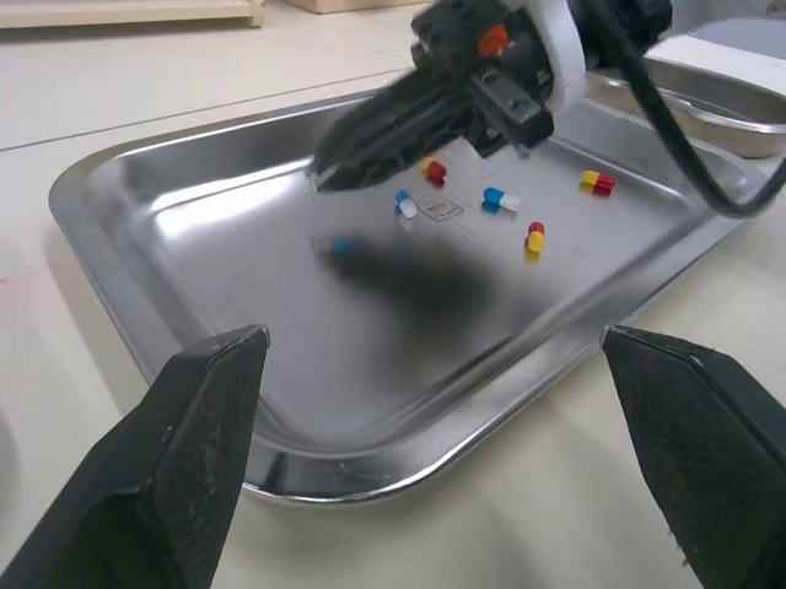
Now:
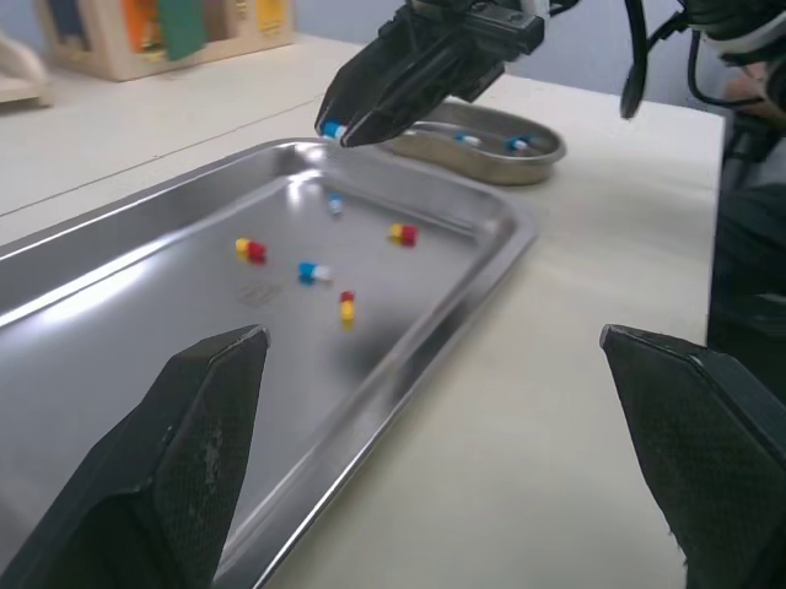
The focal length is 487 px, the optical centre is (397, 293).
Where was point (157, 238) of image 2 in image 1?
hidden
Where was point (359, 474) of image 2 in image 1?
[542, 401]
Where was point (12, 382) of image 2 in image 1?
[207, 239]
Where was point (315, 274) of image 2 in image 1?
[502, 201]
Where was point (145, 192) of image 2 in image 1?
[341, 97]
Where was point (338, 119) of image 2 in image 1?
moved
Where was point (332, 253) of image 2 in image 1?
[520, 186]
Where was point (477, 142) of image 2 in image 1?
[694, 109]
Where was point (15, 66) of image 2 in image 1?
out of view
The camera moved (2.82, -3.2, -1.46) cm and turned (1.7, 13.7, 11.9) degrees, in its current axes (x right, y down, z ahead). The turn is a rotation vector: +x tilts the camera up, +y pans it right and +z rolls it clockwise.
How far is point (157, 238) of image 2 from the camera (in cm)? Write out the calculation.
In image 1: hidden, so can't triangulate
Estimated depth ≈ 28.8 cm
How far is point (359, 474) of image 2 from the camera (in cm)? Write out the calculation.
In image 1: (542, 401)
Lens distortion: small
With the camera's turn undone = (542, 401) rotated by (-1.7, -13.7, -11.9) degrees = (442, 392)
Parallax in x = 442 - 359 = 83 px
Pixels from centre = 442 - 397 = 45 px
Depth = (focal length · move right - pixels from centre · move ahead) / parallax = (487 · 2.82 - 45 · (-1.46)) / 83 = (1373.34 - (-65.7)) / 83 = 1439.04 / 83 = 17.3 cm
